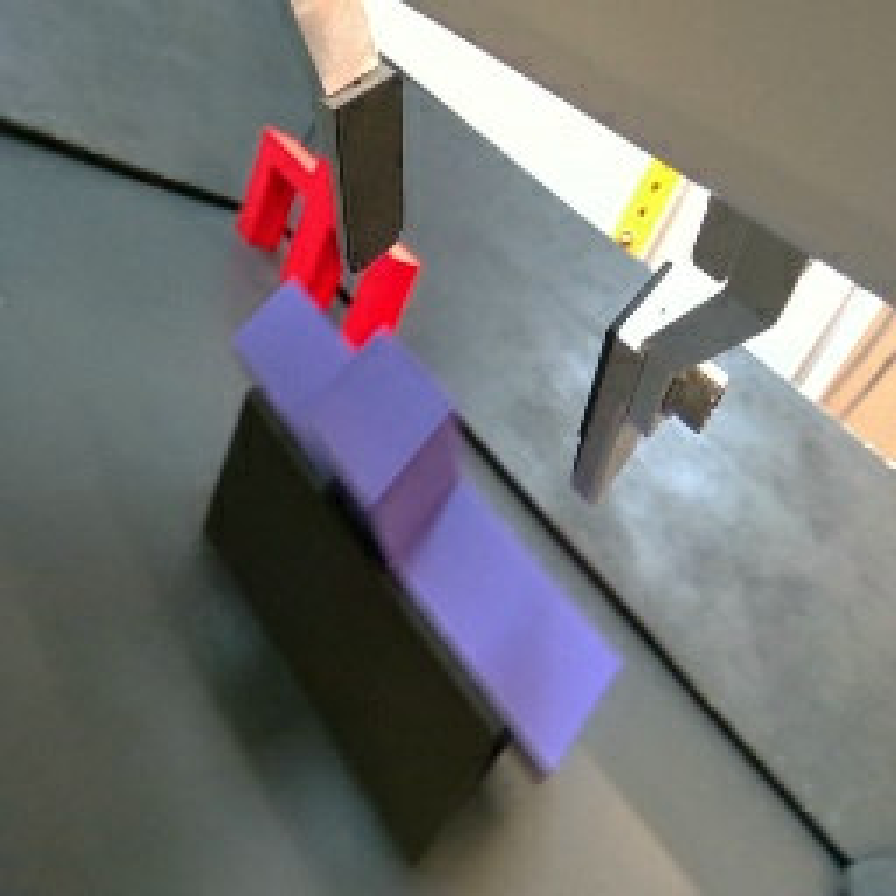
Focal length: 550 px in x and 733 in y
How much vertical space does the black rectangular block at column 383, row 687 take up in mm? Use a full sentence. As it sits, the black rectangular block at column 383, row 687 is 48 millimetres tall.
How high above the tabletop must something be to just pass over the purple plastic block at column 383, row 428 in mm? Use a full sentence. Measured up from the tabletop, the highest point of the purple plastic block at column 383, row 428 is at 92 millimetres.
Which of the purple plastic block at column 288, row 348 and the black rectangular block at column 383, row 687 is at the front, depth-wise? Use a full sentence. In this photo, of the purple plastic block at column 288, row 348 and the black rectangular block at column 383, row 687, the one closer to the camera is the black rectangular block.
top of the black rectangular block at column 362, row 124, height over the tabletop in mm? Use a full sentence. The top of the black rectangular block at column 362, row 124 is 137 millimetres above the tabletop.
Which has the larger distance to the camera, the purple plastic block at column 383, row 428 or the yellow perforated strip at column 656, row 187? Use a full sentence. Comparing how far the purple plastic block at column 383, row 428 and the yellow perforated strip at column 656, row 187 are from the camera, the farther is the yellow perforated strip.
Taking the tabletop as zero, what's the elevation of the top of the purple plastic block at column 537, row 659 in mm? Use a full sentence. Measured up from the tabletop, the highest point of the purple plastic block at column 537, row 659 is at 71 millimetres.
